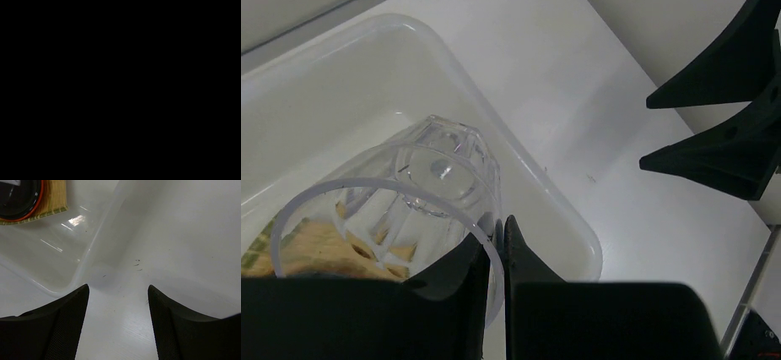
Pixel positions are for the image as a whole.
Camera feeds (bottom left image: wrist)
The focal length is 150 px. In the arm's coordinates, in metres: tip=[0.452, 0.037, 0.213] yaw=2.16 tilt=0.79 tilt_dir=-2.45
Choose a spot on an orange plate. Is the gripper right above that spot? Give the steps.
Orange plate: pixel (22, 202)
Spot straight below the gripper: (131, 269)
Gap right in the picture ≈ -0.224 m
Gap up in the picture ≈ 0.144 m
Picture right, in the arm's axes = (cos(yaw), sin(yaw)) = (cos(2.16), sin(2.16)) = (-0.556, 0.831)
Picture up, in the arm's axes = (-sin(yaw), cos(yaw)) = (-0.831, -0.556)
Move = gap right * picture right + gap up * picture up = -0.224 * (-0.556, 0.831) + 0.144 * (-0.831, -0.556) = (0.005, -0.266) m
Target = tip + move = (0.452, 0.037) + (0.005, -0.266) = (0.457, -0.229) m
Distance to move = sqrt(0.005^2 + (-0.266)^2) = 0.266 m
Lined up (within 0.02 m)? 0.266 >= 0.02, so no
